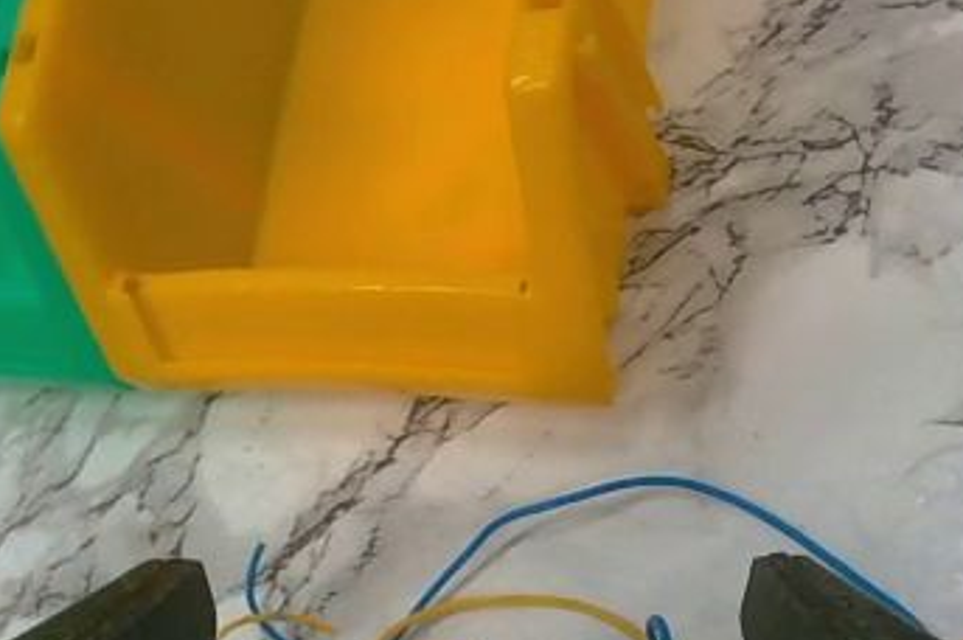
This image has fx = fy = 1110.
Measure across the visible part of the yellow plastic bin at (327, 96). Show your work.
Actual size ≈ 13.1 cm
Edges: (11, 59), (653, 82)
Apparent size = sqrt((653 - 11)^2 + (82 - 59)^2) = 642 px
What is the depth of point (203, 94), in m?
0.263
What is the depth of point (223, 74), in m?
0.270
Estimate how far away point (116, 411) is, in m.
0.298
